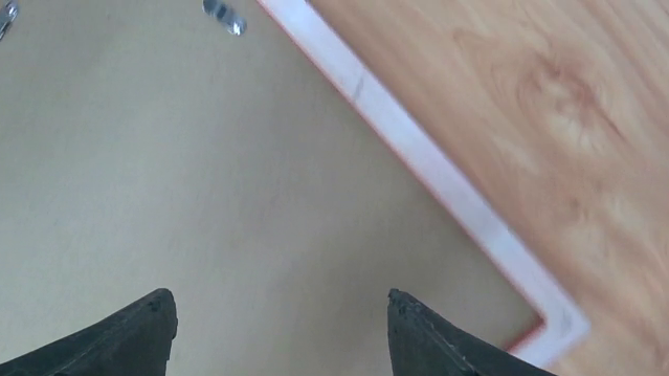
how much further does the gripper need to advance to be level with the small metal clip at (x=0, y=20)
(Unit: cm)
14.8 centimeters
Which way, and how far, should the hand shift sideways to be centered on the small metal clip at (x=0, y=20)? (Unit: cm)
left by 14.1 centimeters
